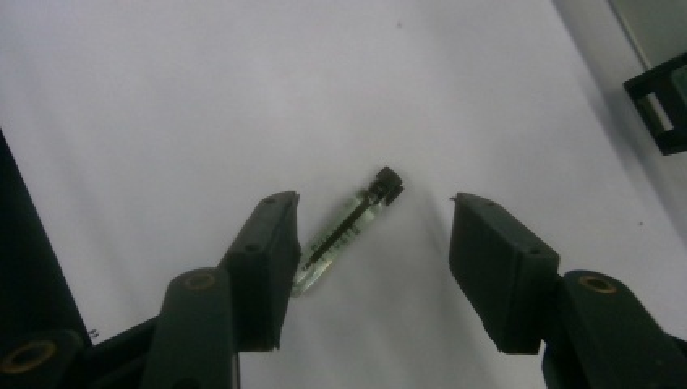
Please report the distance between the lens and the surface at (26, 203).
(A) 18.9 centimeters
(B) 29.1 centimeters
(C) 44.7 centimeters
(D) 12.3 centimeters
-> D
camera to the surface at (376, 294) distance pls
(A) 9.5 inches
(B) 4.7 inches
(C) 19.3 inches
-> B
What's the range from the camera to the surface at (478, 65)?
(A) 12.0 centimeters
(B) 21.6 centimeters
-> A
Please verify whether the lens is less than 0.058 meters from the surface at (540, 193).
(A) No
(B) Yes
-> A
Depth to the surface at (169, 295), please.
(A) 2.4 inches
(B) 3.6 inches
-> A
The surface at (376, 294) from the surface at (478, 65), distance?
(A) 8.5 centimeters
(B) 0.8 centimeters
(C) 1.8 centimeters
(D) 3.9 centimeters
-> A
